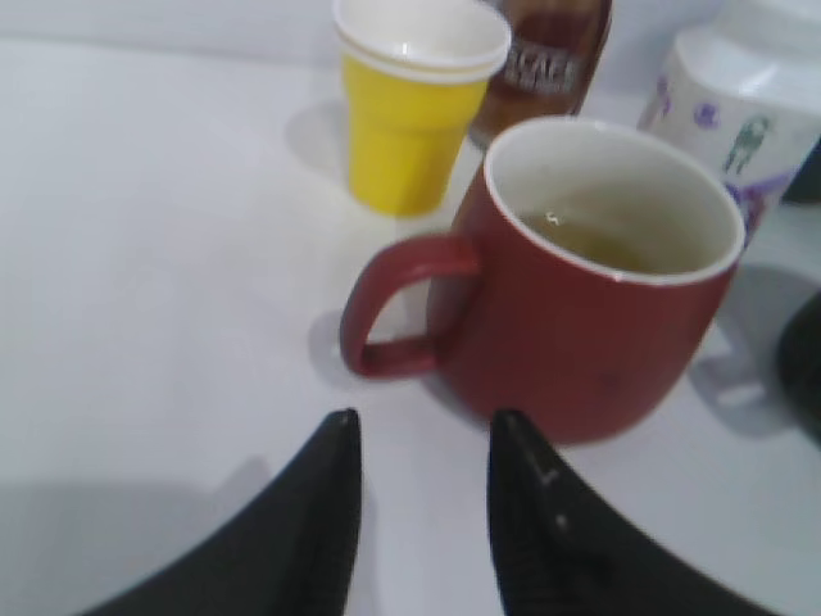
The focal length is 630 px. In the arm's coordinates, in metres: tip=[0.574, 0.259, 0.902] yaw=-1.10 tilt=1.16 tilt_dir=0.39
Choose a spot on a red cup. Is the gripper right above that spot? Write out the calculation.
Red cup: pixel (540, 330)
Spot straight below the gripper: (373, 610)
Error right in the image ≈ 0.036 m
Error up in the image ≈ 0.053 m
Image right, in the arm's axes = (cos(yaw), sin(yaw)) = (cos(-1.10), sin(-1.10)) = (0.454, -0.891)
Image up, in the arm's axes = (-sin(yaw), cos(yaw)) = (0.891, 0.454)
Move = error right * image right + error up * image up = 0.036 * (0.454, -0.891) + 0.053 * (0.891, 0.454) = (0.064, -0.008) m
New position = tip + move = (0.574, 0.259) + (0.064, -0.008) = (0.638, 0.251) m
Length of the move = sqrt(0.064^2 + (-0.008)^2) = 0.064 m
Lined up (within 0.02 m)? 0.064 >= 0.02, so no
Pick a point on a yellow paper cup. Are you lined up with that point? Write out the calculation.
Yellow paper cup: pixel (420, 60)
Spot straight below the gripper: (373, 610)
Error right in the image ≈ 0.000 m
Error up in the image ≈ 0.158 m
Image right, in the arm's axes = (cos(yaw), sin(yaw)) = (cos(-1.10), sin(-1.10)) = (0.454, -0.891)
Image up, in the arm's axes = (-sin(yaw), cos(yaw)) = (0.891, 0.454)
Move = error right * image right + error up * image up = 0.000 * (0.454, -0.891) + 0.158 * (0.891, 0.454) = (0.141, 0.072) m
New position = tip + move = (0.574, 0.259) + (0.141, 0.072) = (0.715, 0.331) m
Length of the move = sqrt(0.141^2 + 0.072^2) = 0.158 m
Lined up (within 0.02 m)? 0.158 >= 0.02, so no
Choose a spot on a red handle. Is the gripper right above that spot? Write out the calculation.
Red handle: pixel (417, 259)
Spot straight below the gripper: (373, 610)
Error right in the image ≈ 0.001 m
Error up in the image ≈ 0.073 m
Image right, in the arm's axes = (cos(yaw), sin(yaw)) = (cos(-1.10), sin(-1.10)) = (0.454, -0.891)
Image up, in the arm's axes = (-sin(yaw), cos(yaw)) = (0.891, 0.454)
Move = error right * image right + error up * image up = 0.001 * (0.454, -0.891) + 0.073 * (0.891, 0.454) = (0.065, 0.032) m
New position = tip + move = (0.574, 0.259) + (0.065, 0.032) = (0.639, 0.291) m
Length of the move = sqrt(0.065^2 + 0.032^2) = 0.072 m
Lined up (within 0.02 m)? 0.072 >= 0.02, so no
